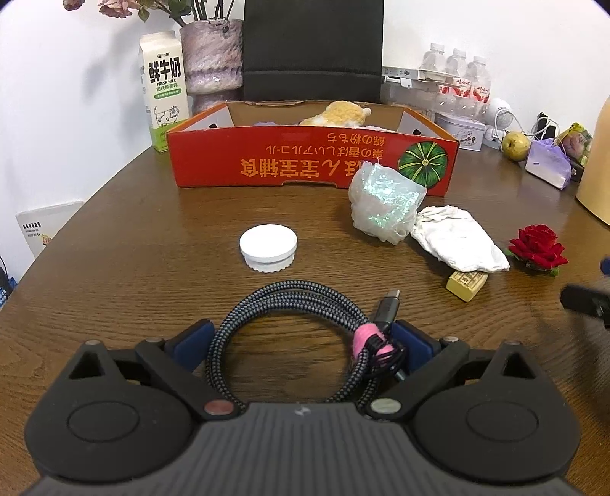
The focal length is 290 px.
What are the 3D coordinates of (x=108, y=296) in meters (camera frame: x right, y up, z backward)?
(-0.146, -0.031, -0.175)

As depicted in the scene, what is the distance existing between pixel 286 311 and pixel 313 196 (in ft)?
0.501

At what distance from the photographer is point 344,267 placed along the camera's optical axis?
0.202m

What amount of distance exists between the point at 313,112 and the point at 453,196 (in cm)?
28.0

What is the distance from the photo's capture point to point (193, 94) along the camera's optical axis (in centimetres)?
43.9

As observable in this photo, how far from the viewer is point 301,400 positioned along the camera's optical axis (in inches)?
4.92

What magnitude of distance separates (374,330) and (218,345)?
78 millimetres

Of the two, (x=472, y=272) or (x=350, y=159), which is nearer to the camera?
(x=472, y=272)

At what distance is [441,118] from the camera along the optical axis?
487 mm

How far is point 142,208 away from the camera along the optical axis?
0.278 metres

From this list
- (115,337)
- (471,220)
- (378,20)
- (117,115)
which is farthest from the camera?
(117,115)

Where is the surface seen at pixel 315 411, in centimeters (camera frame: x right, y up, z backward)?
(0.3, -3.6, -5.9)

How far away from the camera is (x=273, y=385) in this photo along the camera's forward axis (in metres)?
0.131

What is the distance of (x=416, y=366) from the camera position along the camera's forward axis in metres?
0.107

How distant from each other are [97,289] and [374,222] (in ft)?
0.725

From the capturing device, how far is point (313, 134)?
0.263 metres

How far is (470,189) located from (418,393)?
1.134 feet

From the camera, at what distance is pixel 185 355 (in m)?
0.109

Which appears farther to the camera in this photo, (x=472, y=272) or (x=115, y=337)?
(x=472, y=272)

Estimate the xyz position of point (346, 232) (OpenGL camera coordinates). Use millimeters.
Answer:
(36, 18, -236)

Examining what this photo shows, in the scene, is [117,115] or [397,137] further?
[117,115]

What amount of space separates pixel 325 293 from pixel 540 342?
15.8 cm

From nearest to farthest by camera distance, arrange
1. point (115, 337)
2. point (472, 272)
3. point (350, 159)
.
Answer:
point (115, 337) → point (472, 272) → point (350, 159)
